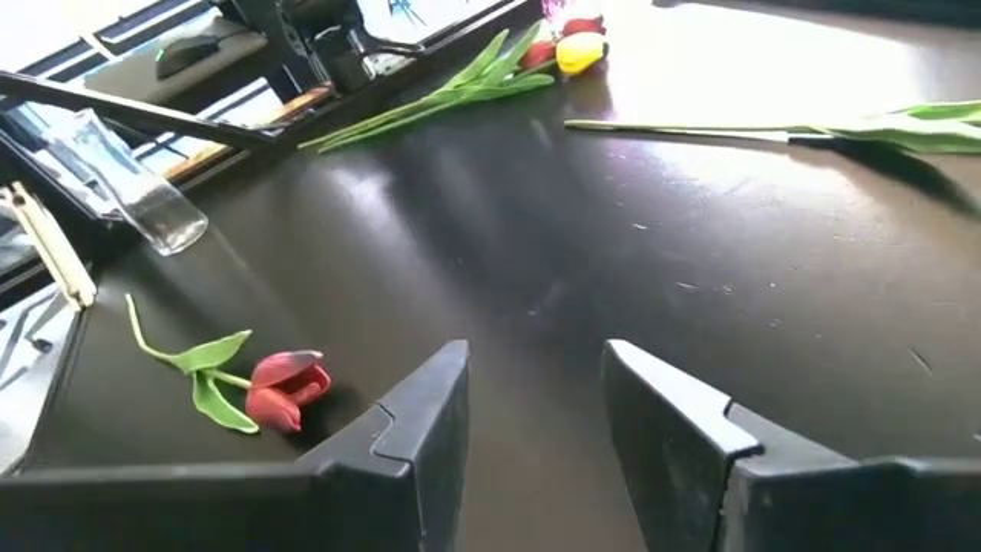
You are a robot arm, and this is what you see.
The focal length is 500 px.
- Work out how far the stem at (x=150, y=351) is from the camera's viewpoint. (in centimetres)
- 39.2 cm
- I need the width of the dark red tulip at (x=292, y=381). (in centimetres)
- 4.0 cm
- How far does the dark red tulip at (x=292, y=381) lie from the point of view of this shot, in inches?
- 11.4 in
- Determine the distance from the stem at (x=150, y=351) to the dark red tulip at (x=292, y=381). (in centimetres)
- 18.7 cm
